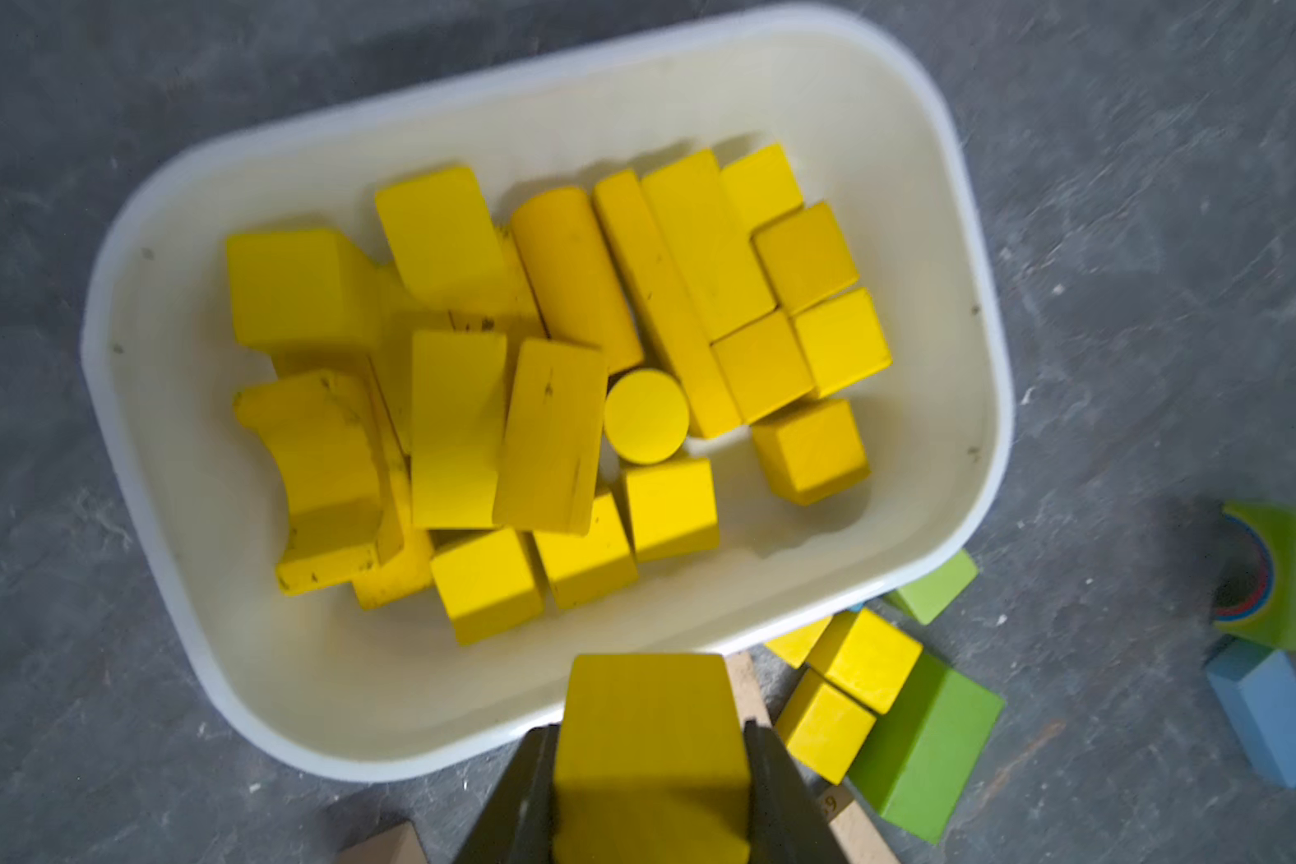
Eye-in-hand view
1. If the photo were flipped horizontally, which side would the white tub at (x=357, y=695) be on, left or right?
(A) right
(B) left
A
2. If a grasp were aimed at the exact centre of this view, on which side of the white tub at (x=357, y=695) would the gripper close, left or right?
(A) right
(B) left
A
